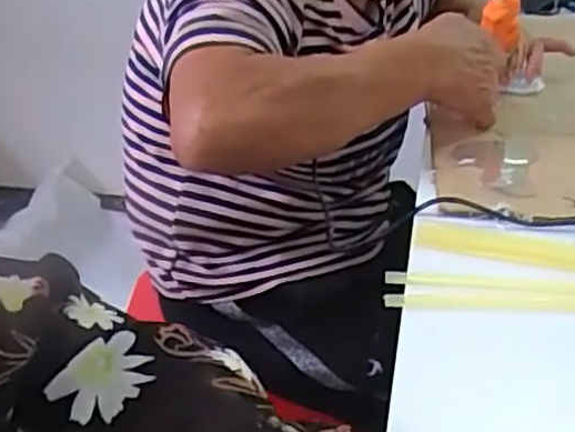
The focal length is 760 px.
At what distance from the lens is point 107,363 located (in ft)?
0.902

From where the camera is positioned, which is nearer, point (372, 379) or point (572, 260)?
point (572, 260)

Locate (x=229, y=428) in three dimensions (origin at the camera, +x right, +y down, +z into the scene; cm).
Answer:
(-2.0, 7.5, 27.0)

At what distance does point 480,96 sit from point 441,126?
0.186 ft

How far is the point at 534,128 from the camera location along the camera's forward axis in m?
0.738

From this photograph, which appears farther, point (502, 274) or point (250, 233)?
point (250, 233)

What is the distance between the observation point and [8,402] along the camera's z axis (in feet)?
0.831

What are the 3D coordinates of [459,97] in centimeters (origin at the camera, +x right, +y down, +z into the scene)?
(16.0, -11.0, 70.8)

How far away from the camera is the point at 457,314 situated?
45.5 cm

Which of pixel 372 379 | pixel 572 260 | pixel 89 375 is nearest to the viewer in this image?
pixel 89 375

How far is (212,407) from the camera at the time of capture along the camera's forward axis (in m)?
0.276

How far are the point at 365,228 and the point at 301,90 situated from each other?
0.341 m

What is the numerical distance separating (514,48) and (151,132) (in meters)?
0.392

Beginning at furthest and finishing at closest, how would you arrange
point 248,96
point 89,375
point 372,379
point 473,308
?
point 372,379 > point 248,96 > point 473,308 > point 89,375

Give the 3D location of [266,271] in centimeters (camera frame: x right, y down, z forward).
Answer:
(-2.1, 6.2, 84.2)

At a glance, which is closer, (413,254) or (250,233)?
(413,254)

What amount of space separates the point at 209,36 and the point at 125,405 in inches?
17.14

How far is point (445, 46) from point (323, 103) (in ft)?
0.493

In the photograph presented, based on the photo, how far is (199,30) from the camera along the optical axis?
65.3 cm

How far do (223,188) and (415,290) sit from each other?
0.389m

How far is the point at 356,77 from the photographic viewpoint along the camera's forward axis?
0.629 m

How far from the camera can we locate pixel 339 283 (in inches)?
32.87

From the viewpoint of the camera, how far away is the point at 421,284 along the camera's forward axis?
0.475 meters
